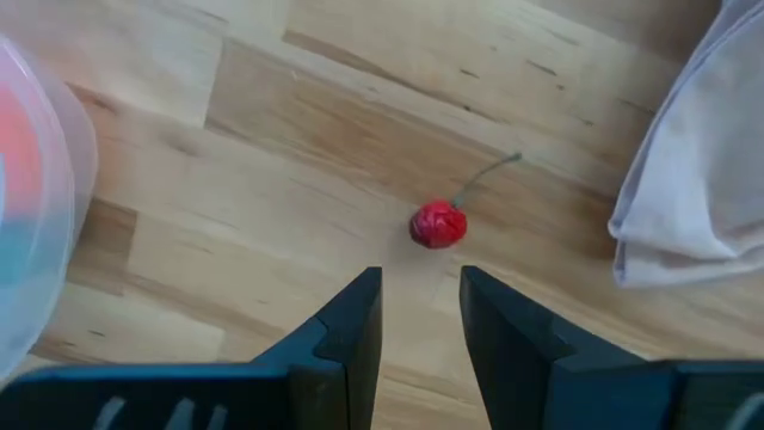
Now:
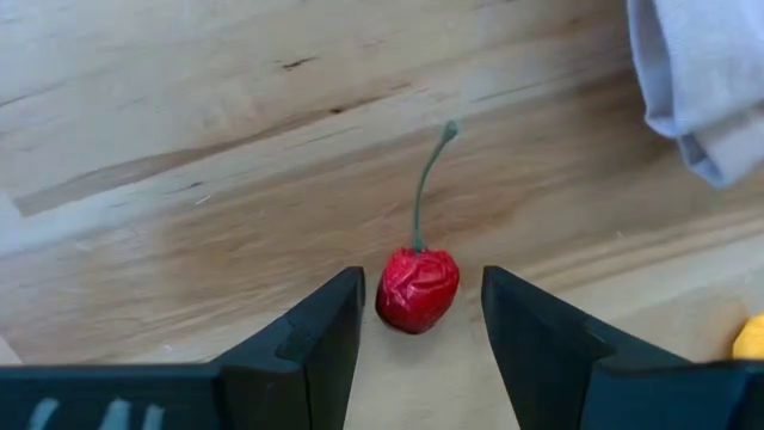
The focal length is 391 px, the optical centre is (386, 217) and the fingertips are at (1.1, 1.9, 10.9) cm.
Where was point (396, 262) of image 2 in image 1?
[437, 204]
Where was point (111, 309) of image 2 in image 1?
[276, 117]
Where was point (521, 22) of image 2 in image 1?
[583, 136]
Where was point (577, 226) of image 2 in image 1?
[535, 262]
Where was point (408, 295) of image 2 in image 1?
[436, 222]
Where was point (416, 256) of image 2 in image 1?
[450, 207]
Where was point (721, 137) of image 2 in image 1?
[635, 257]
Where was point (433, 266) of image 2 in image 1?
[457, 219]
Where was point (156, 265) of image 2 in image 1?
[318, 112]
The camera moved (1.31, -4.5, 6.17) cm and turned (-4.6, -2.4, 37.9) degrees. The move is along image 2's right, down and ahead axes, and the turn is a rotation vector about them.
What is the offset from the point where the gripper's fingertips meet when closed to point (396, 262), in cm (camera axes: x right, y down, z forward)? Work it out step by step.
Match in image 1: (437, 204)
Lens distortion: small
Without the rotation = (437, 204) rotated by (4.6, 2.4, -37.9) degrees = (424, 140)
Parallax in y = 140 - 262 = -122 px
Pixels from centre = 140 - 217 = -77 px
Depth = (focal length × move down - pixels from centre × move ahead) / parallax = (391 × (-4.5) - (-77) × 6.17) / (-122) = (-1759.5 - (-475.09)) / (-122) = -1284.41 / (-122) = 10.5 cm
Right of the camera = (x - centre x) × depth / focal length = (396 - 386) × 10.5 / 391 = 0.3 cm
Down from the camera = (y - centre y) × depth / focal length = (262 - 217) × 10.5 / 391 = 1.2 cm
From the fingertips = (right, down, depth) - fingertips = (0.3, 1.2, 10.5) - (1.1, 1.9, 10.9) = (-0.8, -0.7, -0.4) cm
Between the fingers? yes
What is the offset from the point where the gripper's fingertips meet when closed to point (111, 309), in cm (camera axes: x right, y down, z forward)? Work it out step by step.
Match in image 1: (276, 117)
Lens distortion: small
Without the rotation = (276, 117) rotated by (4.6, 2.4, -37.9) degrees = (243, 171)
Parallax in y = 171 - 309 = -138 px
Pixels from centre = 171 - 217 = -46 px
Depth = (focal length × move down - pixels from centre × move ahead) / parallax = (391 × (-4.5) - (-46) × 6.17) / (-138) = (-1759.5 - (-283.82)) / (-138) = -1475.68 / (-138) = 10.7 cm
Right of the camera = (x - centre x) × depth / focal length = (111 - 386) × 10.7 / 391 = -7.5 cm
Down from the camera = (y - centre y) × depth / focal length = (309 - 217) × 10.7 / 391 = 2.5 cm
From the fingertips = (right, down, depth) - fingertips = (-7.5, 2.5, 10.7) - (1.1, 1.9, 10.9) = (-8.6, 0.6, -0.2) cm
Between the fingers? no
